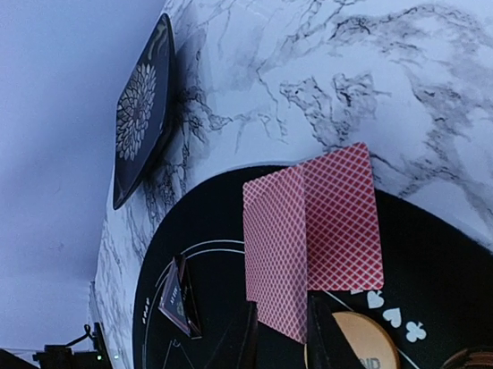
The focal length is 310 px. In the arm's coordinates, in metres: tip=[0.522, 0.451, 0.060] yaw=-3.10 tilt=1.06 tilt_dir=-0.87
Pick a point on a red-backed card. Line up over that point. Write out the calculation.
Red-backed card: pixel (309, 215)
Where the gripper would land: (352, 297)
Gap right in the picture ≈ -0.022 m
Gap up in the picture ≈ 0.038 m
Picture right, in the arm's axes = (cos(yaw), sin(yaw)) = (cos(-3.10), sin(-3.10)) = (-0.999, -0.042)
Picture up, in the arm's axes = (-sin(yaw), cos(yaw)) = (0.042, -0.999)
Move = gap right × picture right + gap up × picture up = -0.022 × (-0.999, -0.042) + 0.038 × (0.042, -0.999) = (0.024, -0.037) m
New position = tip + move = (0.522, 0.451) + (0.024, -0.037) = (0.546, 0.414) m
Distance to move = √(0.024² + (-0.037)²) = 0.044 m
Lined up already (within 0.02 m)? 0.044 ≥ 0.02, so no
